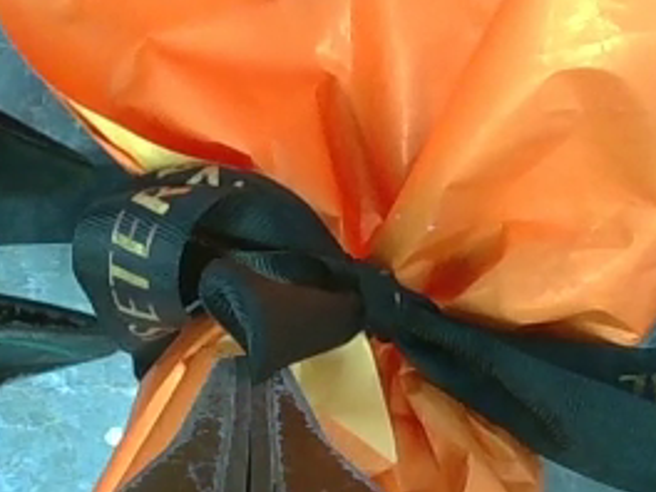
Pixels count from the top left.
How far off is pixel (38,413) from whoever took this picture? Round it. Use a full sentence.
The distance from the camera to pixel (38,413) comes out to 12 inches.
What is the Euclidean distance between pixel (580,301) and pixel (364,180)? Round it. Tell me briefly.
The 3D distance between pixel (580,301) and pixel (364,180) comes to 2 inches.
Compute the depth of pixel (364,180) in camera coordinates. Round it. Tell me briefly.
Looking through the camera, pixel (364,180) is about 8 inches away.
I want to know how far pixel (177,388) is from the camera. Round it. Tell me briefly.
From the lens, pixel (177,388) is about 7 inches away.
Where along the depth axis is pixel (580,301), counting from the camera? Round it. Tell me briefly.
Pixel (580,301) sits 7 inches from the camera.
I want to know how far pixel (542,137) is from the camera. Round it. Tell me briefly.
Measured from the camera, pixel (542,137) is 7 inches away.
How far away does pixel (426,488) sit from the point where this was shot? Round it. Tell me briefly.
Along the camera's viewing axis, pixel (426,488) is 7 inches out.
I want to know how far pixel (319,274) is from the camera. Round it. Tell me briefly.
The distance between the lens and pixel (319,274) is 7 inches.
